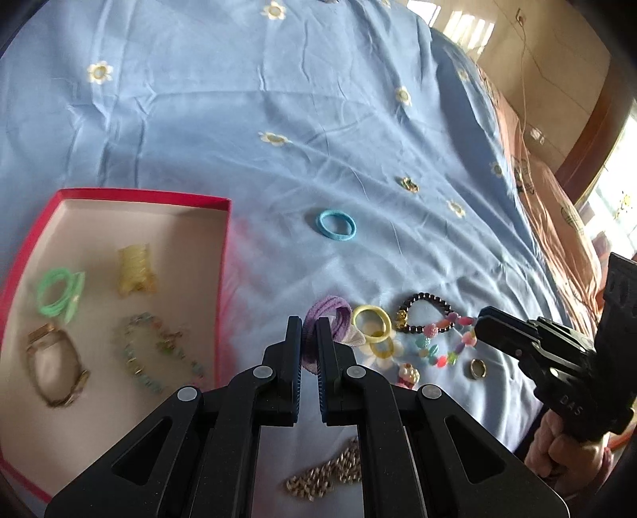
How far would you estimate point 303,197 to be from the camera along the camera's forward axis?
0.264 metres

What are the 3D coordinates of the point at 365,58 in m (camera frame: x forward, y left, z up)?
(0.373, -0.122, 0.428)

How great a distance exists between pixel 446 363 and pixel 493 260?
22.4cm

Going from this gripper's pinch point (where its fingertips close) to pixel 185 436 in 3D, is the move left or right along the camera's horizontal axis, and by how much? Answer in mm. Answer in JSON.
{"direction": "left", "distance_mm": 33}

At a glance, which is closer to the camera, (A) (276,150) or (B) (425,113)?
(A) (276,150)

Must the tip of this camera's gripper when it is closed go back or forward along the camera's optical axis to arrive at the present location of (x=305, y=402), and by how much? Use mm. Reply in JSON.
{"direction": "forward", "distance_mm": 22}

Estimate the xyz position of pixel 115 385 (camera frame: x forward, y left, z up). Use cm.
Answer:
(11.6, 13.4, -8.6)

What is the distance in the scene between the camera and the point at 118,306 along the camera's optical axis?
0.150 m

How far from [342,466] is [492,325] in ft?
0.464

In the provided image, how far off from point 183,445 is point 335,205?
0.849 feet

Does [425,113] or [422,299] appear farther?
[425,113]

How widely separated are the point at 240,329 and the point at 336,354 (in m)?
0.106

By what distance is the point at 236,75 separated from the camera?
0.313 m

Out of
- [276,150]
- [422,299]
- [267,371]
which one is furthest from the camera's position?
[276,150]

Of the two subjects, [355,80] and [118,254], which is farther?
[355,80]

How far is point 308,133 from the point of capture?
0.357 metres

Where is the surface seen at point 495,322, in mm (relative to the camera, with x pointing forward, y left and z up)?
(128, -128, -40)

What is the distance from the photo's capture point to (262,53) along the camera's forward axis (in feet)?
1.021

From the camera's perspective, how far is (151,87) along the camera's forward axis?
252 mm

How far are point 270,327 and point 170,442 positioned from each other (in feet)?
0.455

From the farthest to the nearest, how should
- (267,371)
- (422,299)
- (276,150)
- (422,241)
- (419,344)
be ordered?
1. (276,150)
2. (422,241)
3. (422,299)
4. (419,344)
5. (267,371)

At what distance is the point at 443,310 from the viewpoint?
0.780ft

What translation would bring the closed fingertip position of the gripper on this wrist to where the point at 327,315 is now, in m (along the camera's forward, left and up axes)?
(0.003, -0.011, 0.006)

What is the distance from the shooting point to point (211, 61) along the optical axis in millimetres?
283

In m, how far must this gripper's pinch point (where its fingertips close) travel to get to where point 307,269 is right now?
0.097

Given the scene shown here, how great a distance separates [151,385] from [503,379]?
327mm

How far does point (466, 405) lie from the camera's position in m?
0.165
